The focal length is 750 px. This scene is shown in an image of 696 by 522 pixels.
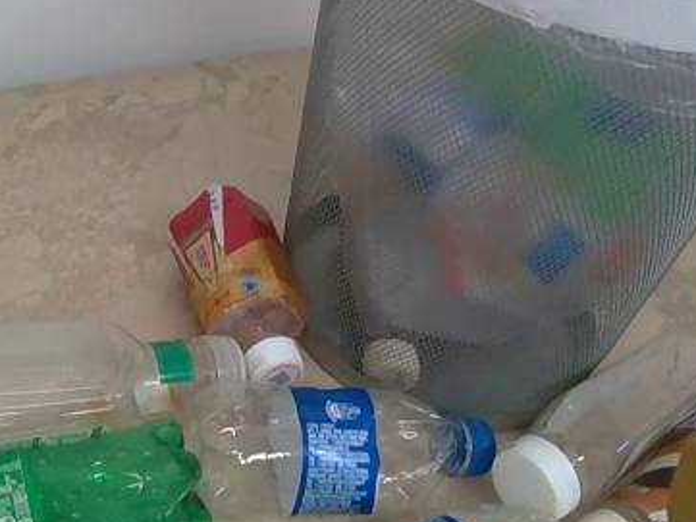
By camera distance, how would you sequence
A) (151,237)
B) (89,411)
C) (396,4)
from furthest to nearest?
(151,237) → (89,411) → (396,4)

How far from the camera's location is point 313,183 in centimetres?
43.1

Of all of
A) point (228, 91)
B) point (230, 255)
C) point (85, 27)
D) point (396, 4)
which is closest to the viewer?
point (396, 4)

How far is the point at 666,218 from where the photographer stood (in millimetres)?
344

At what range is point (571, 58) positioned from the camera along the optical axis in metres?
0.28

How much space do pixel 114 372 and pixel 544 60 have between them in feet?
0.77

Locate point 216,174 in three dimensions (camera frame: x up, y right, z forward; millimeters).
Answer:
(68, -103, 582)

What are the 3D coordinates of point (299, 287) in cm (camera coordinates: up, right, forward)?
(-1.5, -2.9, 43.9)

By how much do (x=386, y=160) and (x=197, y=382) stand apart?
0.470 feet

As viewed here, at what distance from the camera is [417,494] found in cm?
38.5

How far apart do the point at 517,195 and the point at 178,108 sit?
39.8 centimetres

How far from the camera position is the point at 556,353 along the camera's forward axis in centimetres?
40.7

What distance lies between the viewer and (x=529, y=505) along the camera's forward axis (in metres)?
0.38

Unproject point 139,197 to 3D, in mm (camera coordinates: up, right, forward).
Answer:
(47, -152, 538)

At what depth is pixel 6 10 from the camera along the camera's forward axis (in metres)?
0.58

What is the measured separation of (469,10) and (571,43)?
0.04 meters

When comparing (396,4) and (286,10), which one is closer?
(396,4)

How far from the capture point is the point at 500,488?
0.39 metres

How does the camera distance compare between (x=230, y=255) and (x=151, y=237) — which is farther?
(x=151, y=237)

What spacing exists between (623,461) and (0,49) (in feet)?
1.82

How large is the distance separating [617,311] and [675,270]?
0.26m

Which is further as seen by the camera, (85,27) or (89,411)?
(85,27)

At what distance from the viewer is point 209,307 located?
415mm
